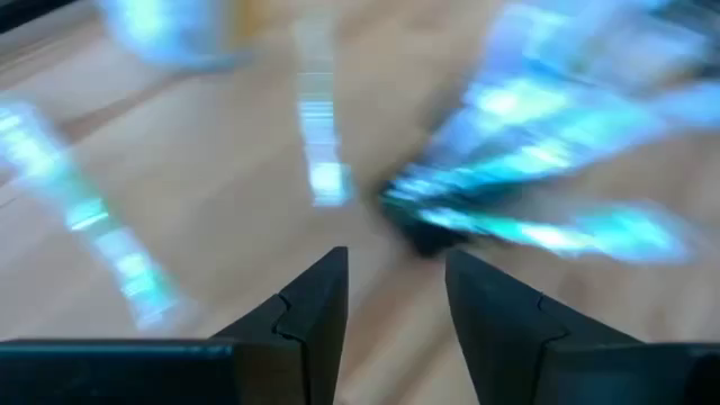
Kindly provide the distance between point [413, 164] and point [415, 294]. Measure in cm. 11.8
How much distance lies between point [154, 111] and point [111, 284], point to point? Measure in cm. 13.2
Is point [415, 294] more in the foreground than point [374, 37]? Yes.
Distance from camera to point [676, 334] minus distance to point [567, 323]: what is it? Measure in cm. 32.1
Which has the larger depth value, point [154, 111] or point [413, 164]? point [413, 164]
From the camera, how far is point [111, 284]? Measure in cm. 24.6
